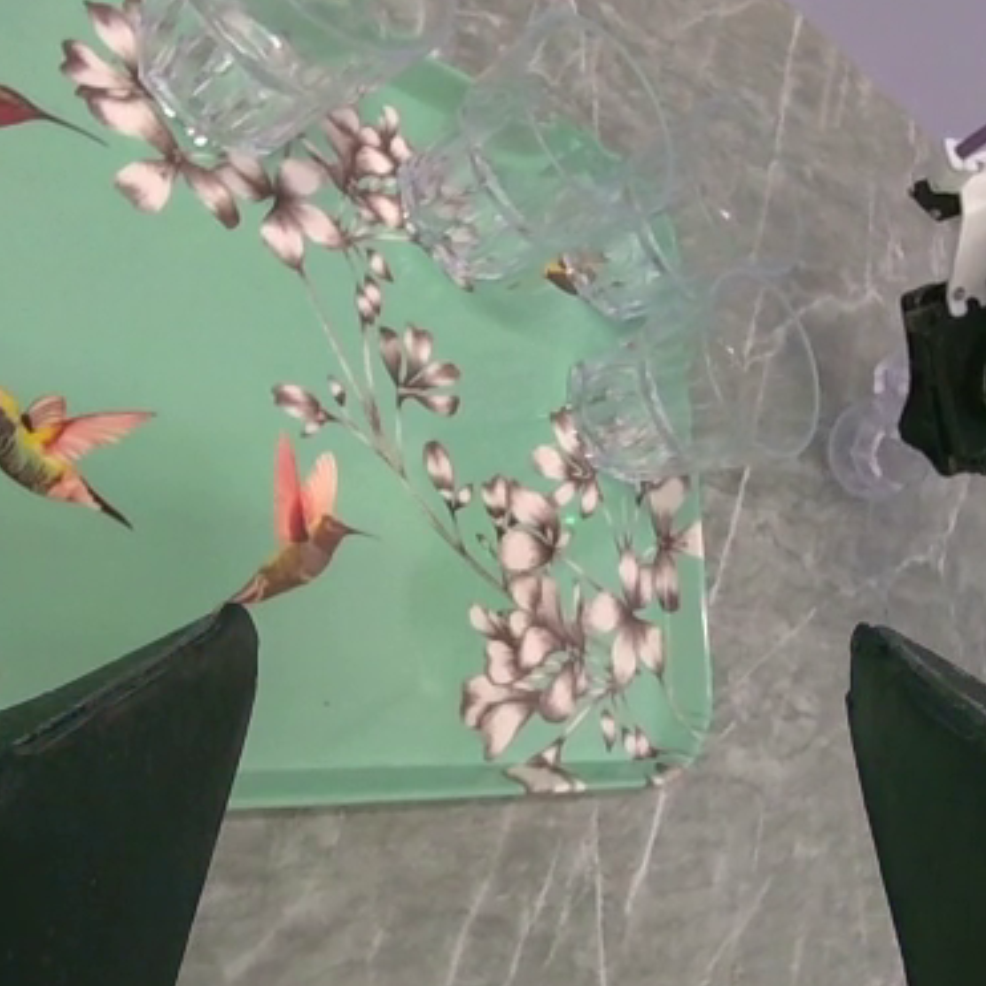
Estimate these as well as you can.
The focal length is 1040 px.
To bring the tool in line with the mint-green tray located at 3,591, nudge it left.
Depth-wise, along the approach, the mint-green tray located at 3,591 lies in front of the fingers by 0.091 metres.
